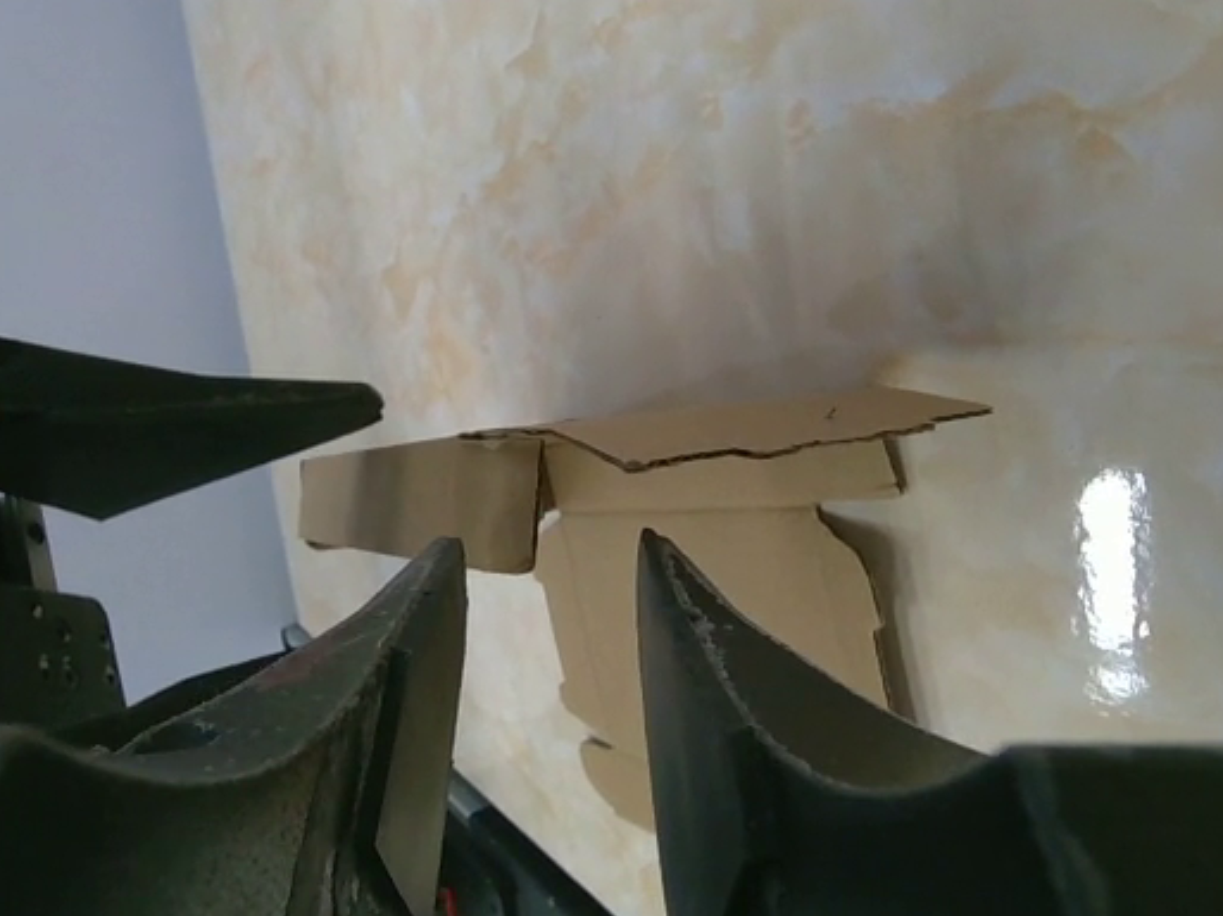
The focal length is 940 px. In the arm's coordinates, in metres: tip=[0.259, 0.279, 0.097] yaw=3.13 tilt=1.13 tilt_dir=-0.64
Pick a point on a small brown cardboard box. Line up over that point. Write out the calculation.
Small brown cardboard box: pixel (726, 479)
Spot straight below the gripper: (908, 468)
Gap right in the image ≈ -0.054 m
Gap up in the image ≈ -0.020 m
Image right, in the arm's axes = (cos(yaw), sin(yaw)) = (cos(3.13), sin(3.13)) = (-1.000, 0.012)
Image up, in the arm's axes = (-sin(yaw), cos(yaw)) = (-0.012, -1.000)
Move = gap right × image right + gap up × image up = -0.054 × (-1.000, 0.012) + (-0.020) × (-0.012, -1.000) = (0.054, 0.019) m
New position = tip + move = (0.259, 0.279) + (0.054, 0.019) = (0.313, 0.298) m
Length of the move = √(0.054² + 0.019²) = 0.057 m
Lined up before moving (within 0.02 m)? 0.057 ≥ 0.02, so no
